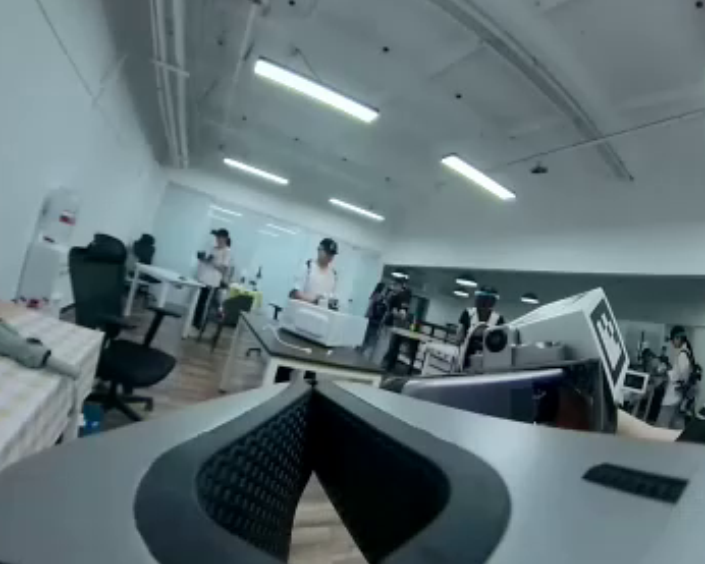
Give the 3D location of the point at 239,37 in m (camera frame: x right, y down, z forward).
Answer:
(-1.241, -2.784, 2.690)

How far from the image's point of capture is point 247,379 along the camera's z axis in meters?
3.111

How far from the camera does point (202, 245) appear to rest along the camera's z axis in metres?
4.758

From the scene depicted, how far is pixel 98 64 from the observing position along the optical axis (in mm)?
1550

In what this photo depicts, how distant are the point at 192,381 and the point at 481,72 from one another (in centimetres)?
404.3

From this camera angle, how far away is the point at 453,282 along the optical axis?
5622mm

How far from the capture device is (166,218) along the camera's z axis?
14.717 ft

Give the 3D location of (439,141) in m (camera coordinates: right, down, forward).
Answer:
(1.265, -1.939, 4.032)

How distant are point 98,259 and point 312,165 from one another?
4.455 m

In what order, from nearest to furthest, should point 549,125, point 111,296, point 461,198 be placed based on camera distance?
1. point 111,296
2. point 549,125
3. point 461,198

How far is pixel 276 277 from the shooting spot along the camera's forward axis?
205.42 inches

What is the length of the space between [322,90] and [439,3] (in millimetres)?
1162

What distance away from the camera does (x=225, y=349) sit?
377.5 cm

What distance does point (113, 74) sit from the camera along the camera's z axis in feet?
5.985

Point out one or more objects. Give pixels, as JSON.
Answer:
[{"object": "small umbrella", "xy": [11, 345]}]

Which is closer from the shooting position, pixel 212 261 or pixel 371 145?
pixel 212 261

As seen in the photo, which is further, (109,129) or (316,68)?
(316,68)

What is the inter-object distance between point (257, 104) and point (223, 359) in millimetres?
3679
